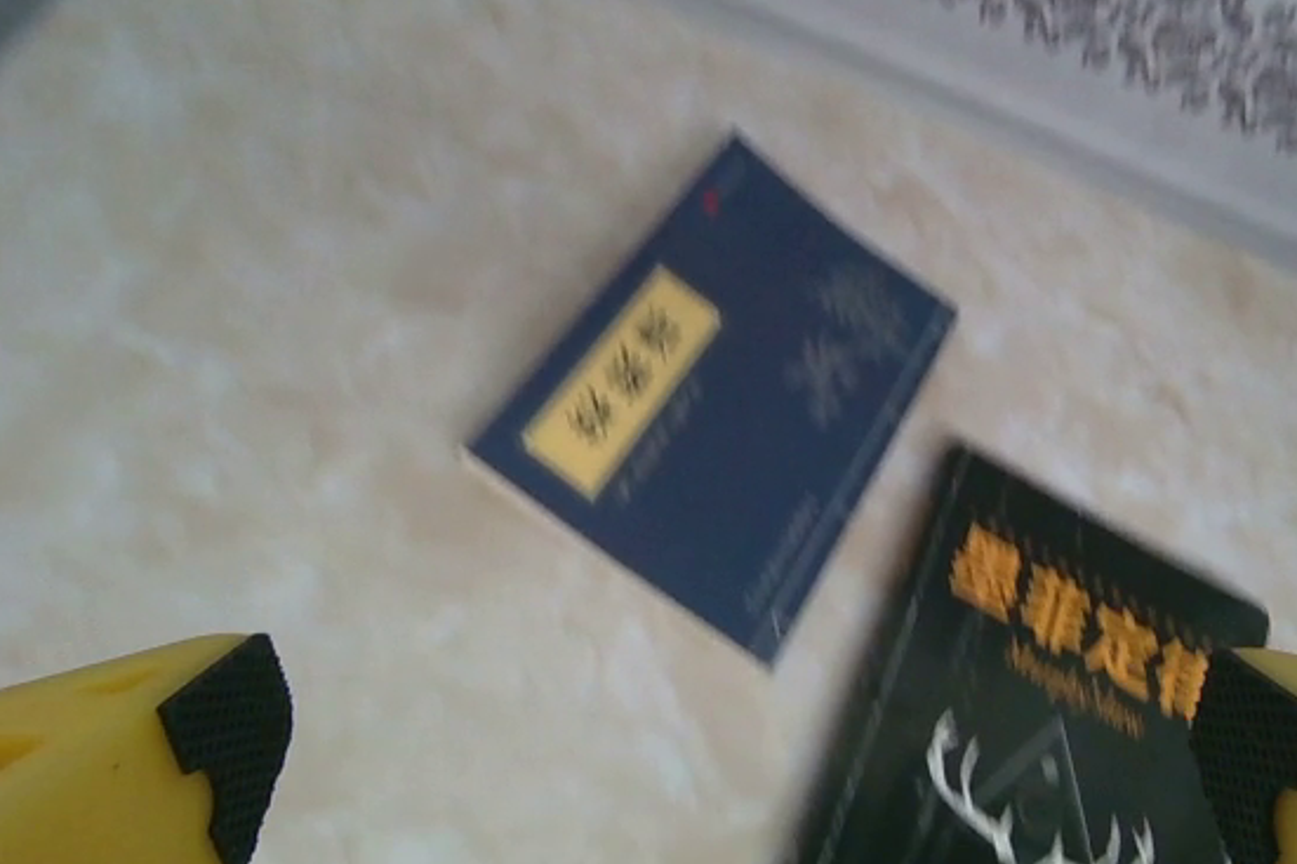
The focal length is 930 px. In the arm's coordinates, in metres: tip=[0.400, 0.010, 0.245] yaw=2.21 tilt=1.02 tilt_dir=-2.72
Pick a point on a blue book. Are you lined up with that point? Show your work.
Blue book: at (716, 380)
Where the gripper would land if lowered vertically: (497, 818)
Gap right in the image ≈ 0.062 m
Gap up in the image ≈ 0.154 m
Image right, in the arm's axes = (cos(yaw), sin(yaw)) = (cos(2.21), sin(2.21)) = (-0.597, 0.803)
Image up, in the arm's axes = (-sin(yaw), cos(yaw)) = (-0.803, -0.597)
Move = gap right × image right + gap up × image up = 0.062 × (-0.597, 0.803) + 0.154 × (-0.803, -0.597) = (-0.161, -0.042) m
Target = tip + move = (0.400, 0.010) + (-0.161, -0.042) = (0.239, -0.032) m
Distance to move = √((-0.161)² + (-0.042)²) = 0.166 m
Lined up (within 0.02 m)? 0.166 ≥ 0.02, so no
